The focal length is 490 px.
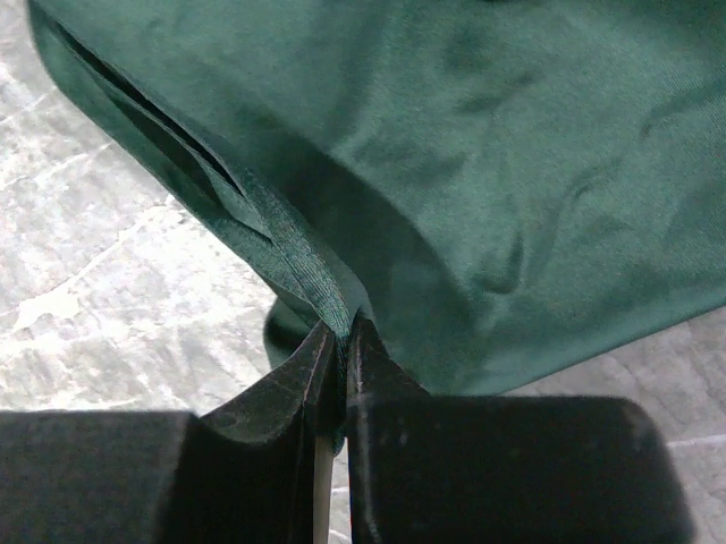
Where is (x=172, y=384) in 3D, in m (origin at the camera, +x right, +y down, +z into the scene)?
(-0.077, 0.046, 0.199)

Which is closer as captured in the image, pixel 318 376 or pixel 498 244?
pixel 318 376

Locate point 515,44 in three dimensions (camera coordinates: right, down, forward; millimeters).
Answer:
(52, -77, 166)

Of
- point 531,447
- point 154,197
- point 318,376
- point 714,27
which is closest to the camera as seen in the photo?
point 531,447

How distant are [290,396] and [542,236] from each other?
0.378 feet

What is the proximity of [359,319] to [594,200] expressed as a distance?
91 millimetres

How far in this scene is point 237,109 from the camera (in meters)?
0.183

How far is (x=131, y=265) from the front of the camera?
19.9 centimetres

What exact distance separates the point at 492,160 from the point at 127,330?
15.8cm

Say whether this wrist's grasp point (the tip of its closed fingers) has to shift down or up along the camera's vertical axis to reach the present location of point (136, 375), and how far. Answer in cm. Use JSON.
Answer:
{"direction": "down", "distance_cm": 2.5}

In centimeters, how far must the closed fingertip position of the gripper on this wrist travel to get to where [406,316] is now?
3.5

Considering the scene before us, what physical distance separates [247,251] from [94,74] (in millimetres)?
94

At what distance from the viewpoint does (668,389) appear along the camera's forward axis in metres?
0.165

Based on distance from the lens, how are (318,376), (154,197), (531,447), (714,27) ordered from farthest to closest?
(154,197) > (714,27) > (318,376) > (531,447)

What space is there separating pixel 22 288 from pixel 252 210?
11.7 centimetres

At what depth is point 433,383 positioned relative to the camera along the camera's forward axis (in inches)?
6.98

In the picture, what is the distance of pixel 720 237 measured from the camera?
6.23 inches

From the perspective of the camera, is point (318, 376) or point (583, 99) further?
point (583, 99)

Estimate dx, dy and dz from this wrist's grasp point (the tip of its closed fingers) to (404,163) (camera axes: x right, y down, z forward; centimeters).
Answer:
(1.9, -5.6, 2.5)

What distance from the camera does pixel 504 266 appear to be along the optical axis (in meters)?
0.170

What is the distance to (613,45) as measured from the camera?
0.526 ft

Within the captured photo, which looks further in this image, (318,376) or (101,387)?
(101,387)

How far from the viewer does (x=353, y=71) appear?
6.90 inches

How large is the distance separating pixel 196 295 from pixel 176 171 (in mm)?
48

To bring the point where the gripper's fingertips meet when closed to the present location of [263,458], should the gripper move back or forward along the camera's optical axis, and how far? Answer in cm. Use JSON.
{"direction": "back", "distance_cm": 10.4}

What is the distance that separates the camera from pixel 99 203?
200 millimetres

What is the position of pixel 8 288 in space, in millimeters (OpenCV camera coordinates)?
(-153, 7, 211)
